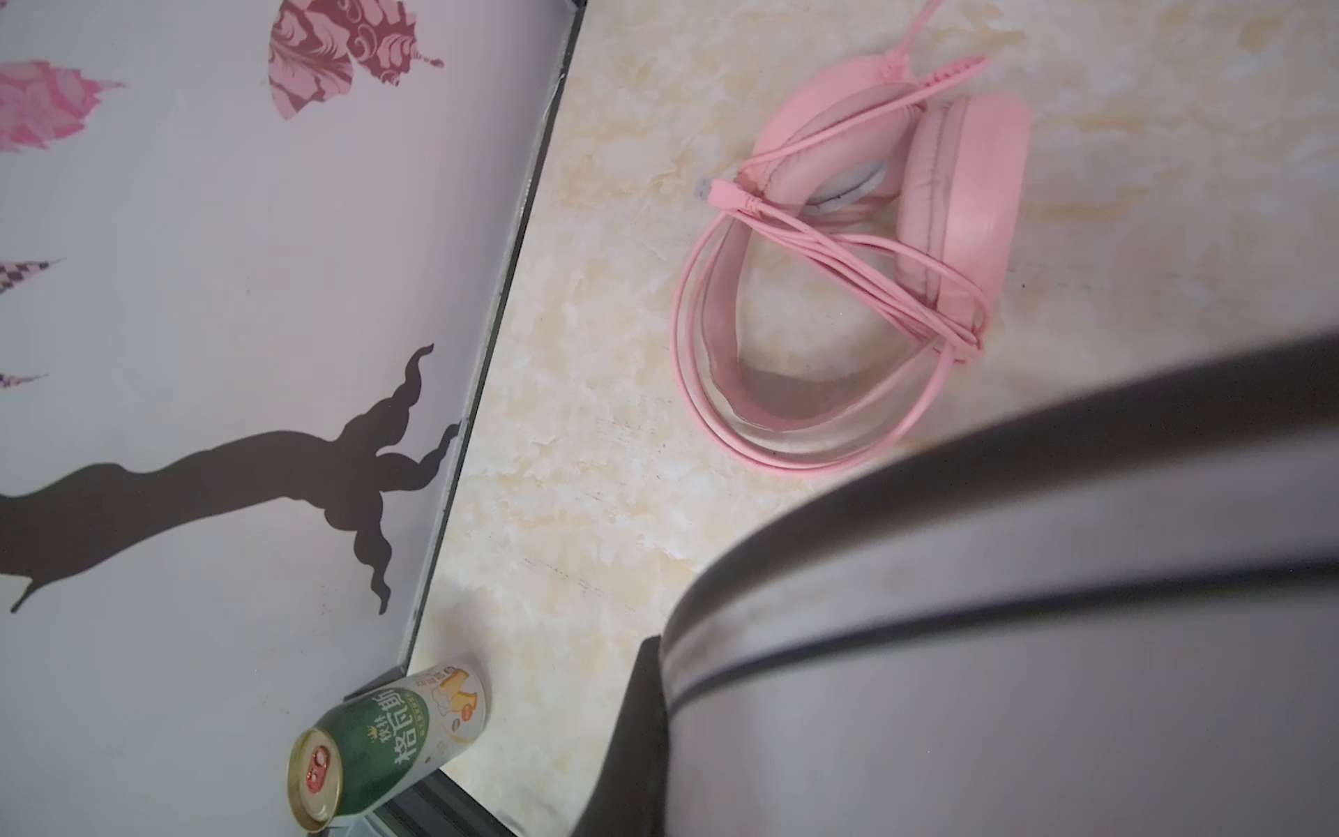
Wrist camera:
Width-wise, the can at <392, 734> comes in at 6.6 cm.
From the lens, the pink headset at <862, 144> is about 23.4 cm away.
